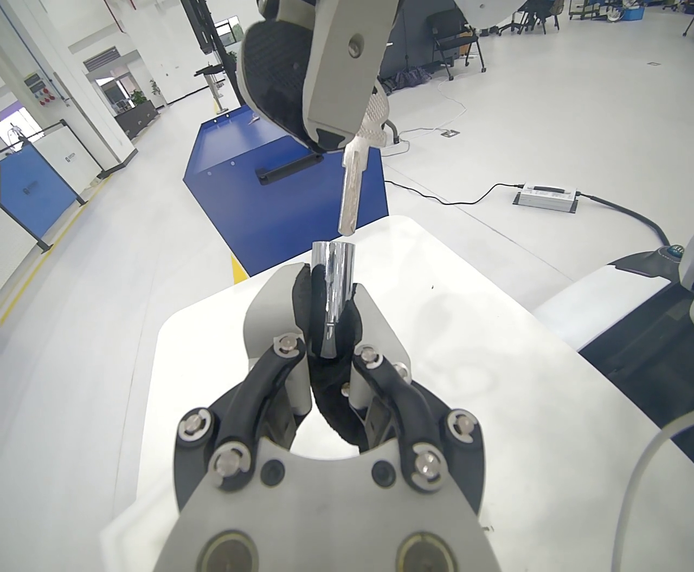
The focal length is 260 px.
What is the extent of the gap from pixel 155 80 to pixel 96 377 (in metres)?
6.811

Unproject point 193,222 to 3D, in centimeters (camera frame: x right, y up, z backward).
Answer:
(-124.9, 62.2, -231.1)

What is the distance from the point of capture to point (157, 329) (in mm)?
1493

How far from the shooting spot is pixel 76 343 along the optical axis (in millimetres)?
1630

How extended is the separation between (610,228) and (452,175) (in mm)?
940

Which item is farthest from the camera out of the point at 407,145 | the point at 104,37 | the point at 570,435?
the point at 104,37

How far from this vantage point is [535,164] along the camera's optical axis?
1606 mm

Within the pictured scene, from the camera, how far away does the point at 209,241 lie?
201.0 cm

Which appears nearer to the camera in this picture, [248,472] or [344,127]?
[248,472]

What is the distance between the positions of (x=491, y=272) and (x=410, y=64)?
11.931 feet

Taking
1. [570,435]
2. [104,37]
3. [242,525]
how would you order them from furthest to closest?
[104,37]
[570,435]
[242,525]

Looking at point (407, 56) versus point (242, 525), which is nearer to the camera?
point (242, 525)

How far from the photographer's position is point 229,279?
1623 mm

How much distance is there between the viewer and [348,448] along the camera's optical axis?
1.013 ft

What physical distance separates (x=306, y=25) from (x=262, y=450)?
138 millimetres

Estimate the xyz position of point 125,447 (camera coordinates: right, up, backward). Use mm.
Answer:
(-887, -671, -1049)

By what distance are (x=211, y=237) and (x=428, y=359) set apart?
208.2 centimetres

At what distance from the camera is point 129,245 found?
237.7cm

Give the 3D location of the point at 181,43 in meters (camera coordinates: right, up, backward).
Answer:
(-3.107, 5.105, -4.916)

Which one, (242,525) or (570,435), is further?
(570,435)

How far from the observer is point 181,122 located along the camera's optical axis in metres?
5.279

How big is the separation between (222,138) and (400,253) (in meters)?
0.625

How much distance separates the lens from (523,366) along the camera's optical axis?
31.3 centimetres
